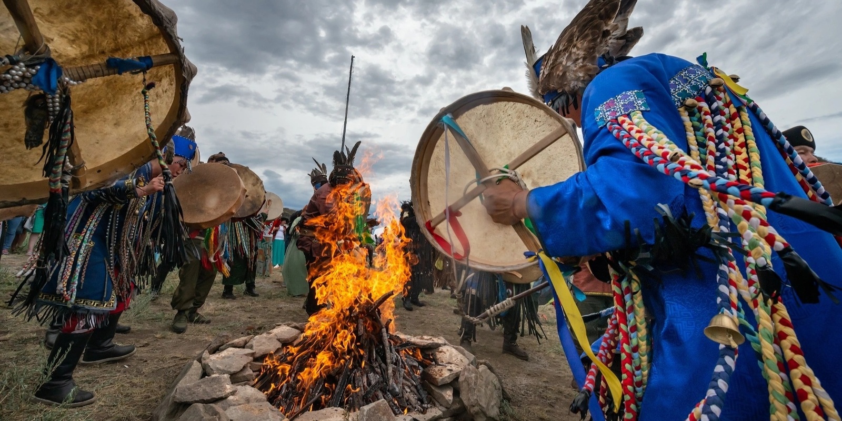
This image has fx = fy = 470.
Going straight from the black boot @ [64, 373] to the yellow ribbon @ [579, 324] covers 2.51 meters.
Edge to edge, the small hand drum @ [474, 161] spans 0.56 meters.
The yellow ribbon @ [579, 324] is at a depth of 1.13 meters.
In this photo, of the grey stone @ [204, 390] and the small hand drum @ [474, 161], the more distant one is the grey stone.
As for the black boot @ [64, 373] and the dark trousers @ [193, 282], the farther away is the dark trousers.
